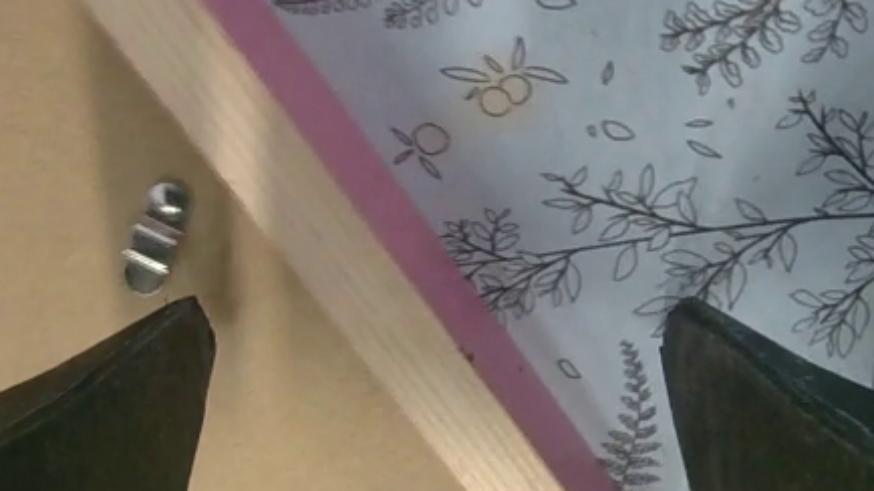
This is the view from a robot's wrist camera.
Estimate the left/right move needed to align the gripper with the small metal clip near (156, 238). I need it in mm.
51 to the left
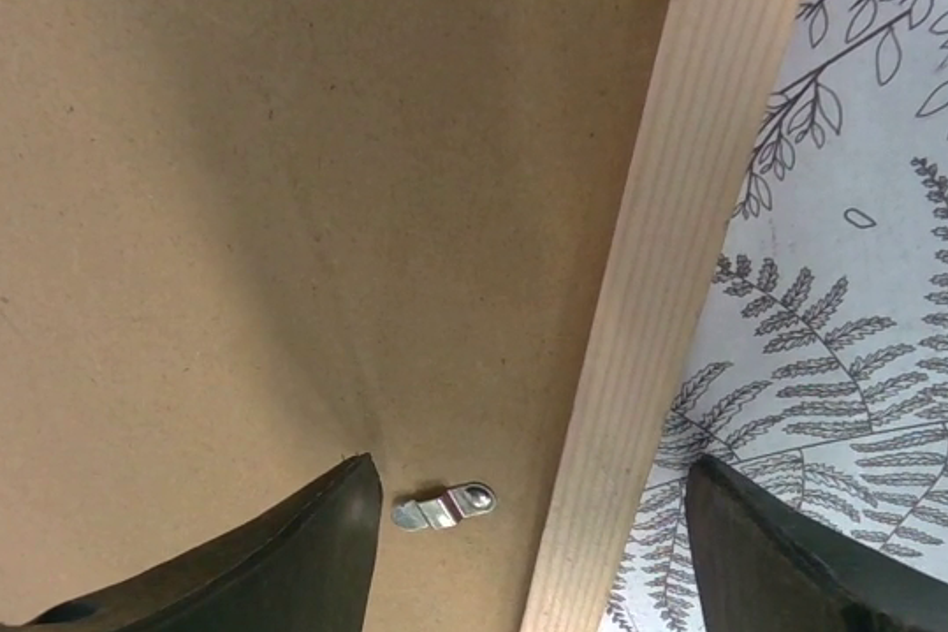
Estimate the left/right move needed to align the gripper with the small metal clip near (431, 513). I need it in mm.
21 to the left
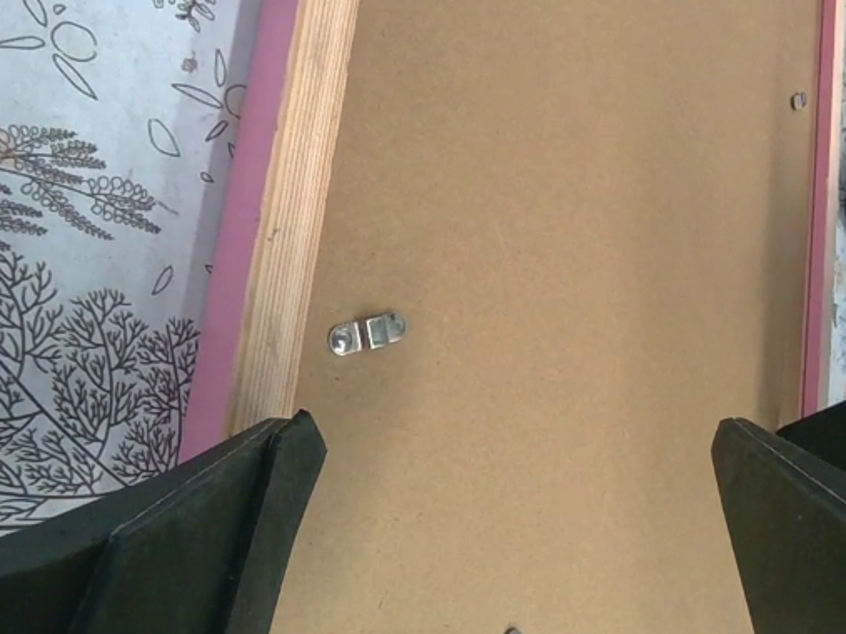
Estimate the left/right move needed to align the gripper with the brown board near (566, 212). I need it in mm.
18 to the right
